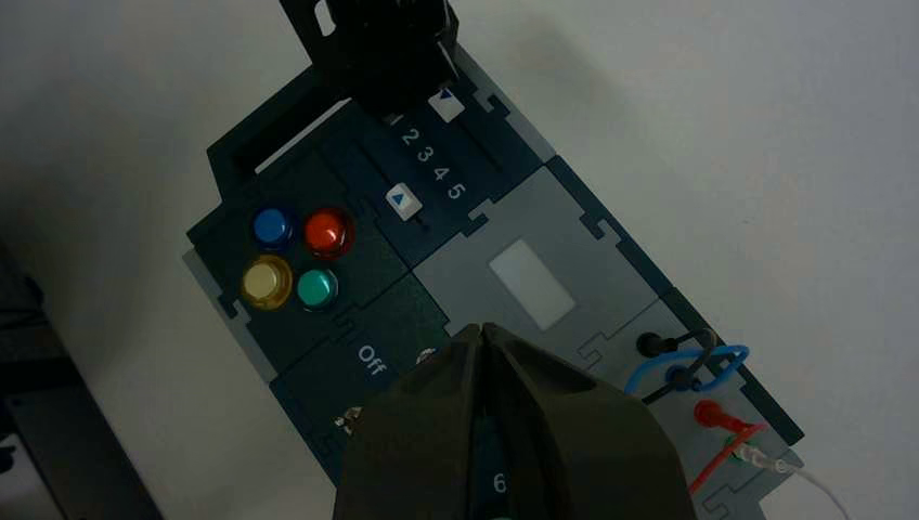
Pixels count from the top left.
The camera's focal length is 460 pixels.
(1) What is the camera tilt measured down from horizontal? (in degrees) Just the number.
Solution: 80
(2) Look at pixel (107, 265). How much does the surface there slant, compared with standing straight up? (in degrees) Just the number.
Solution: 90
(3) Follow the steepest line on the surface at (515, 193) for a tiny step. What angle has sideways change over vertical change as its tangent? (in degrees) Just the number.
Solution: 88
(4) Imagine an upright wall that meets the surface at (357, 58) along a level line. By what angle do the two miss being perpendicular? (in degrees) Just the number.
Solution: 15
